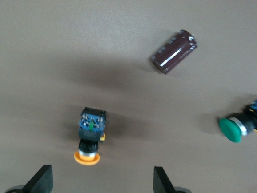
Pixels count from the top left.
### When you look at this photo, can you tell me which of the two, the dark maroon cylinder near <175, 50> or the small yellow-capped push button near <90, 134>, is positioned farther away from the camera that took it?
[A] the small yellow-capped push button [B] the dark maroon cylinder
A

### How much jaw opening does the dark maroon cylinder near <175, 50> require?
[A] 0.9 centimetres [B] 1.7 centimetres [C] 0.5 centimetres [D] 3.1 centimetres
D

### Give me the direct distance from the green-capped button near <234, 127> to the dark maroon cylinder near <175, 50>.
[A] 41.0 centimetres [B] 13.7 centimetres [C] 7.9 centimetres [D] 23.7 centimetres
B

